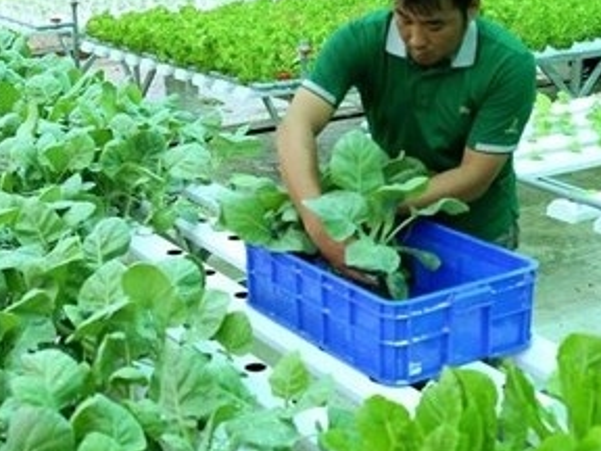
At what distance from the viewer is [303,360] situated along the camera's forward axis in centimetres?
204

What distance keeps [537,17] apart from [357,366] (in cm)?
377

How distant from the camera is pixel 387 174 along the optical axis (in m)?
2.49

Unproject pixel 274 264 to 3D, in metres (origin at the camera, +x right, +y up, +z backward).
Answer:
(-0.05, -0.07, -2.34)

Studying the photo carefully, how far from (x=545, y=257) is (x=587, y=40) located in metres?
1.08

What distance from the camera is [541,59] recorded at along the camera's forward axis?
5.49m

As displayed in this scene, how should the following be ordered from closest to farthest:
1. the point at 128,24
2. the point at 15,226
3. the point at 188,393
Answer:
the point at 188,393 < the point at 15,226 < the point at 128,24

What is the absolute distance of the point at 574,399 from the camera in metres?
1.50

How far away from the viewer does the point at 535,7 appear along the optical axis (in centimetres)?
574

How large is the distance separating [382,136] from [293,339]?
0.79 metres

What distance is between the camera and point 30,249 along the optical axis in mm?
2210

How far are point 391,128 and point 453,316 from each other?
87cm

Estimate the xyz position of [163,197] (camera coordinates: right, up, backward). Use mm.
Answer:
(-316, 65, -2846)

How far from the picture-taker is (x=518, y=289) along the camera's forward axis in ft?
7.08

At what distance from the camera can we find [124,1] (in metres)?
7.03

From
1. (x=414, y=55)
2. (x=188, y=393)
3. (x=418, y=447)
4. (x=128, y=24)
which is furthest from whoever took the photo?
(x=128, y=24)

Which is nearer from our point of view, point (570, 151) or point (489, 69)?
point (489, 69)

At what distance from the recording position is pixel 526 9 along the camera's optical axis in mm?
5715

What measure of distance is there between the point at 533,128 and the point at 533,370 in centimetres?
213

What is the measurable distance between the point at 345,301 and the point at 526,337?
1.12 ft

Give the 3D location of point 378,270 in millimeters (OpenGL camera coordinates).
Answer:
(139, -80, -2218)

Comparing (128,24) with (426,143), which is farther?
(128,24)

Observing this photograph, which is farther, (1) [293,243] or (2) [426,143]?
(2) [426,143]
